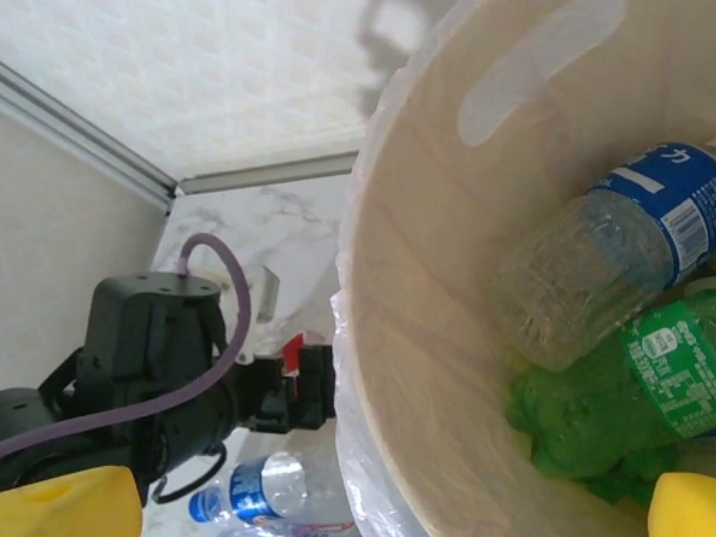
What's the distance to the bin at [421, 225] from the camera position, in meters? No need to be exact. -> The camera sees the bin at [421, 225] at a depth of 0.23 m.
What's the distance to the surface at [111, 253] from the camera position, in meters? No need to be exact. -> The camera sees the surface at [111, 253] at a depth of 0.84 m.
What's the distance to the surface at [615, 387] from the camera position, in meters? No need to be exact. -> The camera sees the surface at [615, 387] at a depth of 0.25 m.
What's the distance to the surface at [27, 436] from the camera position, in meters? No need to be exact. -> The camera sees the surface at [27, 436] at a depth of 0.28 m.
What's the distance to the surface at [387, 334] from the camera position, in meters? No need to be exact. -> The camera sees the surface at [387, 334] at a depth of 0.20 m.
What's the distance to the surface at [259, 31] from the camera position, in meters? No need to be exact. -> The camera sees the surface at [259, 31] at a depth of 0.53 m.
